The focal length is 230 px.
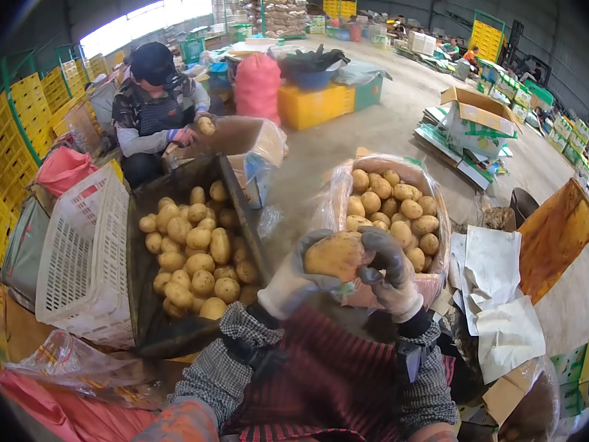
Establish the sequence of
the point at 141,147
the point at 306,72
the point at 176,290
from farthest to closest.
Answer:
the point at 306,72 → the point at 141,147 → the point at 176,290

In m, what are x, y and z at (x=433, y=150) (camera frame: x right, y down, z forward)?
(1.002, -0.516, 1.363)

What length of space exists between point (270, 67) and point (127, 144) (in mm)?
939

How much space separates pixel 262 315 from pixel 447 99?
165.5cm

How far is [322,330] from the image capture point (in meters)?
0.404

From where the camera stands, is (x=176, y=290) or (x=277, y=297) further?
(x=176, y=290)

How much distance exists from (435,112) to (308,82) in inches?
43.42

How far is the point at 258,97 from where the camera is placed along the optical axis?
48.52 inches

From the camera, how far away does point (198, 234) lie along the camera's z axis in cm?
64.0

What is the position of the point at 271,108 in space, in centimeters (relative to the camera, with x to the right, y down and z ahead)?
(-15.5, -72.0, 132.4)

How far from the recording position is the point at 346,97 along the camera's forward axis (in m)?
1.552

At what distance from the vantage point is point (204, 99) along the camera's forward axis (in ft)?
3.268

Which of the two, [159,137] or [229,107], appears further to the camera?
[229,107]

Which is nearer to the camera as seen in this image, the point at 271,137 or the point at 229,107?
the point at 271,137

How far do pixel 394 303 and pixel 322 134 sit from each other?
1.447 meters

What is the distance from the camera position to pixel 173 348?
15.80 inches

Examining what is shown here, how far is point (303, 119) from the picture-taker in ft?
4.910

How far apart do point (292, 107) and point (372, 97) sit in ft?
2.929

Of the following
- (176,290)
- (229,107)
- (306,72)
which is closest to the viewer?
(176,290)

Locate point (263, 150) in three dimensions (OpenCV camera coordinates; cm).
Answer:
(-12.7, -28.9, 90.0)

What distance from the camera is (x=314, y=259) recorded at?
0.328 metres

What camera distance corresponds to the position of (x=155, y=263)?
688 millimetres

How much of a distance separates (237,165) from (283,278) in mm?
642
